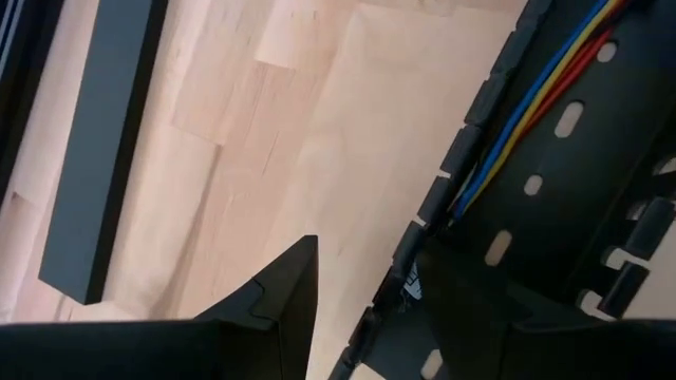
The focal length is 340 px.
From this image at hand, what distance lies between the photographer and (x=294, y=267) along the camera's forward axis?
0.079 meters

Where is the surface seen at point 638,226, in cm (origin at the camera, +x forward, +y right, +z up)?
(10.3, 9.1, -1.0)

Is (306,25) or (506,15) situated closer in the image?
(506,15)

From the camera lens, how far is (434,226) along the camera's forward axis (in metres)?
0.126

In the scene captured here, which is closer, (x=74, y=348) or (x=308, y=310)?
(x=74, y=348)

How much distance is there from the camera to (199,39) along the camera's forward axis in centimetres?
18.6

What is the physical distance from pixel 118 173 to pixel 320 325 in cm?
14.6

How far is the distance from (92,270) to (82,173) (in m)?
0.058

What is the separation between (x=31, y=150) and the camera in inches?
9.59

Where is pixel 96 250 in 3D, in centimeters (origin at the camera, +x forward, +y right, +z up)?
(19.4, -14.0, -3.3)

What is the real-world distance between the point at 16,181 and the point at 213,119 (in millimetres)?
188

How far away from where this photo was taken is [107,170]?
19.5 cm

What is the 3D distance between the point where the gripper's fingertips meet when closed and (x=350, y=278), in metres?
0.037

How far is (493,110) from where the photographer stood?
0.120m

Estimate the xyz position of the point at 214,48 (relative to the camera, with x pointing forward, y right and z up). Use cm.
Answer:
(18.1, -6.7, 7.7)

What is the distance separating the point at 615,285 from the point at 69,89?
31.5 centimetres

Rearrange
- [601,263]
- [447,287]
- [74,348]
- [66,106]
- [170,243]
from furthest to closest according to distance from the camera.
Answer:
1. [66,106]
2. [170,243]
3. [601,263]
4. [447,287]
5. [74,348]

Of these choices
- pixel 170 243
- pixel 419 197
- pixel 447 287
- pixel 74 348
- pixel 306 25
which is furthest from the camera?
pixel 170 243

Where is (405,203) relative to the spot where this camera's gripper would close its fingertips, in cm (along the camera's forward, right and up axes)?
(2.6, 1.5, 1.5)

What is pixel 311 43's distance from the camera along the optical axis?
0.157m

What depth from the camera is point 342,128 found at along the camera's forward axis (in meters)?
0.148

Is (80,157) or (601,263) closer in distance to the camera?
(601,263)

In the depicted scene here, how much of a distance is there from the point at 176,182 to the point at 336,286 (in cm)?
10.6

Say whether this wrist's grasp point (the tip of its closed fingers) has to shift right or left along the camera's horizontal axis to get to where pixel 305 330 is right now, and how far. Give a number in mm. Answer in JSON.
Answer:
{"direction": "left", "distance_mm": 19}

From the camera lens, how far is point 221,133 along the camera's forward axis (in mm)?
175

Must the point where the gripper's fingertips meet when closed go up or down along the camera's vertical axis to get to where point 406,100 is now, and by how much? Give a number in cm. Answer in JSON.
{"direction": "up", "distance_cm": 5.6}

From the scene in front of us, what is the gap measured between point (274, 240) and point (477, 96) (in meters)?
0.105
